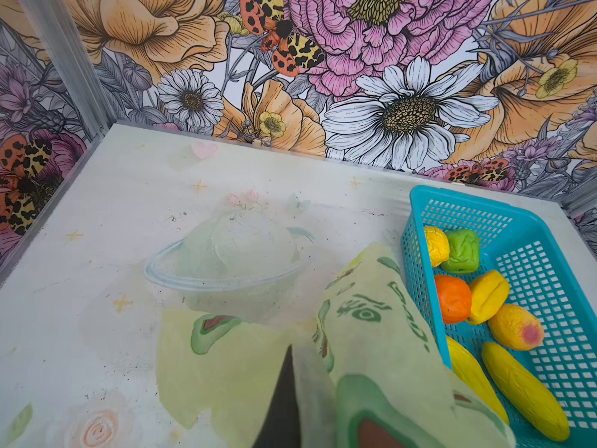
How much distance separates the camera from the surface at x=68, y=338? Answer in inches. 12.9
Does the surface at x=64, y=354 lie beyond 20 in of the camera? Reply YES or NO. NO.
How far back from the lens is the surface at x=150, y=335? Answer in inches. 13.6
Which is the more distant of the surface at x=61, y=55 and the surface at x=131, y=347? surface at x=61, y=55
Quick one: depth of the surface at x=227, y=175? Answer in inches. 20.0
Along the viewing direction, how far away is the surface at x=592, y=333? Answer in inches. 13.8
Please give distance of the surface at x=131, y=347 from the surface at x=227, y=175. Answer in inches. 12.1
